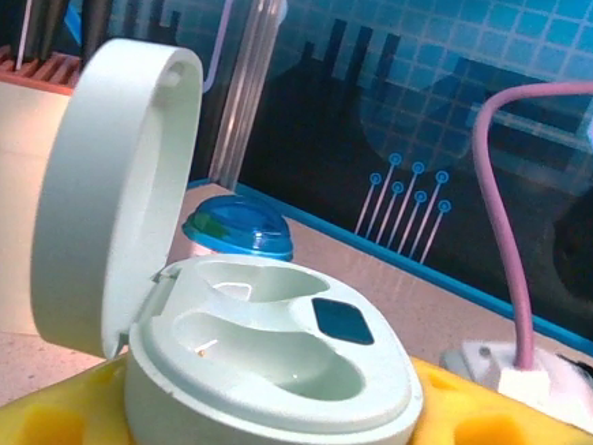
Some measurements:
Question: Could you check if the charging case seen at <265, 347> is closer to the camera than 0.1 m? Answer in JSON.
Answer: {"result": true}

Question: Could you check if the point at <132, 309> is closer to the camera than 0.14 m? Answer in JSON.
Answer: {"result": true}

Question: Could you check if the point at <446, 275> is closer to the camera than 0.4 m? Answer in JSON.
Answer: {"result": false}

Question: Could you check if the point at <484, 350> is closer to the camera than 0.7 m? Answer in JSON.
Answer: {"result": true}

